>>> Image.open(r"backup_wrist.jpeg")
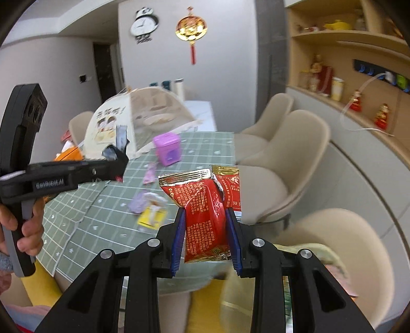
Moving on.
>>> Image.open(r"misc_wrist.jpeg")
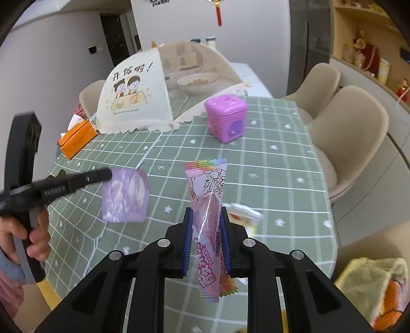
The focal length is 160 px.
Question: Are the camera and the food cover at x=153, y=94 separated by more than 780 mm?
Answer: no

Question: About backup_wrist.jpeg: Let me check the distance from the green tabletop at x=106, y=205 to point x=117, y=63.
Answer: approx. 4607 mm

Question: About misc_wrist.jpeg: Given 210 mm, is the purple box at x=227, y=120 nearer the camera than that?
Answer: no

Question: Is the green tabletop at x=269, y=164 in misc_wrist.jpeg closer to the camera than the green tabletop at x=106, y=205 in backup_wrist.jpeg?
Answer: yes

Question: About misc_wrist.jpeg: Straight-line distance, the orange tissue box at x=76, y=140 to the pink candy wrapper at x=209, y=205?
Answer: approx. 589 mm

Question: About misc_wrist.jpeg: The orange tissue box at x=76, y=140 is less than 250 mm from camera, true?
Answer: no

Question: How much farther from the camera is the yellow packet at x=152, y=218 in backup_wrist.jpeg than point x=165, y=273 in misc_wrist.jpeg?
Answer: 277 mm

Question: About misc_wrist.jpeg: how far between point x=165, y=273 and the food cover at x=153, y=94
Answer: approx. 490 mm

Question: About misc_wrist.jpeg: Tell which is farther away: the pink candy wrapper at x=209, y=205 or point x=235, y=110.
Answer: point x=235, y=110

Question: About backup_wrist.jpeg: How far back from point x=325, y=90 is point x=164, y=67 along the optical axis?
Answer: approx. 877 mm

